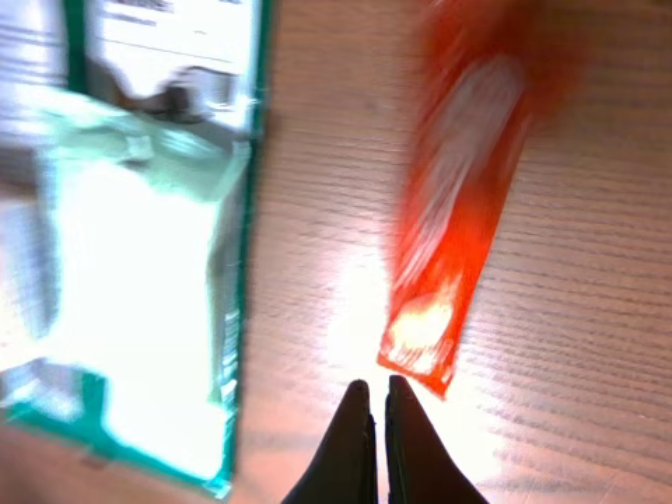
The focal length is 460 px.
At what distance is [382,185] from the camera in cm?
16.9

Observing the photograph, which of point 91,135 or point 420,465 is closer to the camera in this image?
point 420,465

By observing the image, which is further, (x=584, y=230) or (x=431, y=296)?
(x=431, y=296)

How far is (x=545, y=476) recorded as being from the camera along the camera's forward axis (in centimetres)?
18.8

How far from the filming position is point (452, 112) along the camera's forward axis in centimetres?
15.3

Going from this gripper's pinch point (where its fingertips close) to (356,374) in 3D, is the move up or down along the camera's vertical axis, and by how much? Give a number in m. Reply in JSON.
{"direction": "down", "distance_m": 0.019}

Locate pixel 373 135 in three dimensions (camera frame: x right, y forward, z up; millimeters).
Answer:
(14, 164, 42)

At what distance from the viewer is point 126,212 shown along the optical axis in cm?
15.9

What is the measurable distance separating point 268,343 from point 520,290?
0.112 meters

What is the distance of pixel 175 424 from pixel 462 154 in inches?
7.28

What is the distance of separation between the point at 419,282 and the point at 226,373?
9.9 centimetres

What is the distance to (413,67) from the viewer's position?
153mm

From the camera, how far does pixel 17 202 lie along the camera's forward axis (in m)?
0.191

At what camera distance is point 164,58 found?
6.54 inches

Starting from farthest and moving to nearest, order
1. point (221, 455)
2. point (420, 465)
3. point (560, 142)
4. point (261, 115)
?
point (221, 455), point (261, 115), point (560, 142), point (420, 465)

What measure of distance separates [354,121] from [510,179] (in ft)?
0.194

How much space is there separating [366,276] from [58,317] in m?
0.129

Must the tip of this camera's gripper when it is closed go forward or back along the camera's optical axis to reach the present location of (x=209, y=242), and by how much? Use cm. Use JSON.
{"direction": "forward", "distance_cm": 6.5}

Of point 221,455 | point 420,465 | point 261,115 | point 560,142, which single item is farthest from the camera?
point 221,455

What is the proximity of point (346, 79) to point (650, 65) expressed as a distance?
0.097 meters

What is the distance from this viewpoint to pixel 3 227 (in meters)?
0.183

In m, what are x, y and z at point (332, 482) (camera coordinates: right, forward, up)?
(0.000, 0.059, -0.030)

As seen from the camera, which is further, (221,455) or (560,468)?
(221,455)

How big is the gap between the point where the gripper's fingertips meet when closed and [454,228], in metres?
0.091

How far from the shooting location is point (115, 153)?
15.8 cm

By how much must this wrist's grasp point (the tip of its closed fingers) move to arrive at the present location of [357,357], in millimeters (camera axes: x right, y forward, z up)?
(3, 102, -11)

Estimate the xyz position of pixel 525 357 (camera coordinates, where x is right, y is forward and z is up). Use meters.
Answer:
(0.075, 0.173, -0.042)
